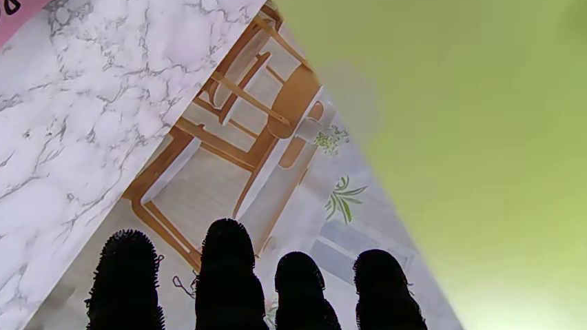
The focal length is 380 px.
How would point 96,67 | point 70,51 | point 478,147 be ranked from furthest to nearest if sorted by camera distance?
point 96,67
point 70,51
point 478,147

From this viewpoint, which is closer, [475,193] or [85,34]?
[475,193]

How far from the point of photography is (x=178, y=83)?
0.406m

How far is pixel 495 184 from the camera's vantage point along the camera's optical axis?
16.5 cm

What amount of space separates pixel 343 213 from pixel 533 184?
0.454 m

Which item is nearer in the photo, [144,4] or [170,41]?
[144,4]

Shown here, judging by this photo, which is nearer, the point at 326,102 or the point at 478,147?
the point at 478,147

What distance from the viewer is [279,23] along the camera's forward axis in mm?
660

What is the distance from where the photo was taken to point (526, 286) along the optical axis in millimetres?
172

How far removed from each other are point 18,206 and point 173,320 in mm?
301

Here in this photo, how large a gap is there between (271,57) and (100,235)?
0.381 m

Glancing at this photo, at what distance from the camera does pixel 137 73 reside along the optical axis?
12.35 inches

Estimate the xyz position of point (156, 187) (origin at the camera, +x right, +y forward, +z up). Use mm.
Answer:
(-195, 559, -32)

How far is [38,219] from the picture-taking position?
30.7 cm

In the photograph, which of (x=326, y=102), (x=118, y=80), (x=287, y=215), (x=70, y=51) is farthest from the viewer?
(x=326, y=102)

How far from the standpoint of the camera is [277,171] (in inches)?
24.46

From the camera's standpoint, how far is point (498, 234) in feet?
0.554

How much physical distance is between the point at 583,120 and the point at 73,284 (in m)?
0.539

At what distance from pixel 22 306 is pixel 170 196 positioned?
0.725ft

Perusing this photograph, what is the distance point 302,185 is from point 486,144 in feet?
1.529

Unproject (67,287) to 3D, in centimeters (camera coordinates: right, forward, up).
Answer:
(-27.1, 47.8, -14.6)

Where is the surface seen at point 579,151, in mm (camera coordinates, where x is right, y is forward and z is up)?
(136, 169, 6)

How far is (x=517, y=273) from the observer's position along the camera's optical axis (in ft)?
0.561
